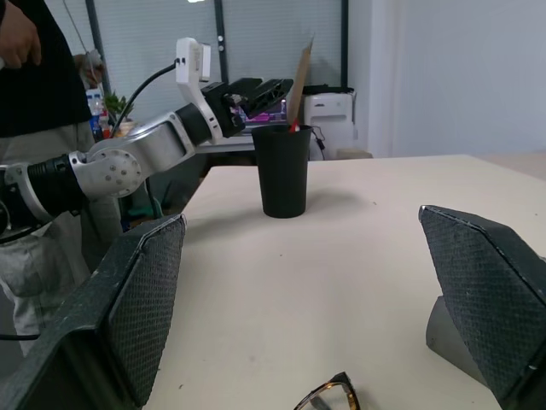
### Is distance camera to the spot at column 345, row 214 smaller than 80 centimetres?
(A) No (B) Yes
(B) Yes

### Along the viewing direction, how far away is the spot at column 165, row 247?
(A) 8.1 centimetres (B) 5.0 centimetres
(A) 8.1 centimetres

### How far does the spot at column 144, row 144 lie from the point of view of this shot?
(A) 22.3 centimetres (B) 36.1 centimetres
(B) 36.1 centimetres

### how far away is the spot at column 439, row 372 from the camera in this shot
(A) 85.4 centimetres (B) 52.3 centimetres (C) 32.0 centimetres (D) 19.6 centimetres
(D) 19.6 centimetres

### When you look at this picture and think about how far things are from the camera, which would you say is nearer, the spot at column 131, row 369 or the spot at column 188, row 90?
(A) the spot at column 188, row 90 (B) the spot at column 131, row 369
(B) the spot at column 131, row 369

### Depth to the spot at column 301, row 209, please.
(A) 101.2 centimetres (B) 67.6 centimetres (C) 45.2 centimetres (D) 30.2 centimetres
(C) 45.2 centimetres

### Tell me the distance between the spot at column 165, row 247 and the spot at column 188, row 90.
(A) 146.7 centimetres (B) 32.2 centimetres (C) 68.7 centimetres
(B) 32.2 centimetres

